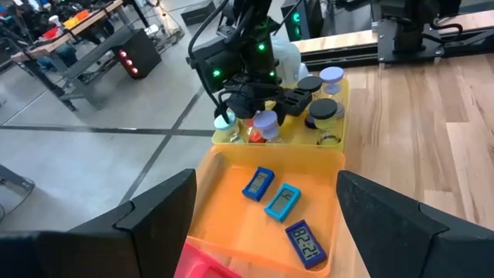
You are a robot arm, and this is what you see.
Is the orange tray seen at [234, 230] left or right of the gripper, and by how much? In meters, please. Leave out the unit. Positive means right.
-0.035
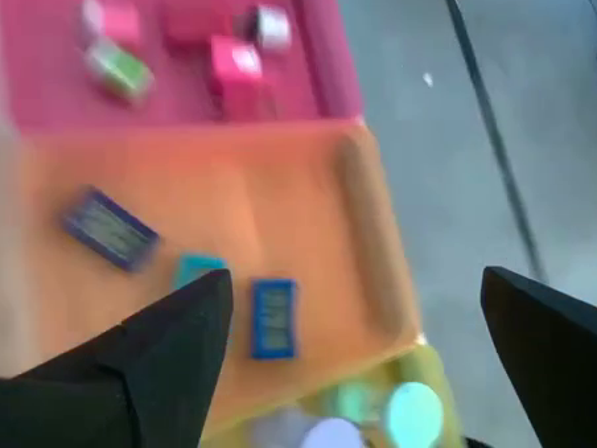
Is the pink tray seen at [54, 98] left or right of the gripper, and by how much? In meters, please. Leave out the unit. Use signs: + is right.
-0.215
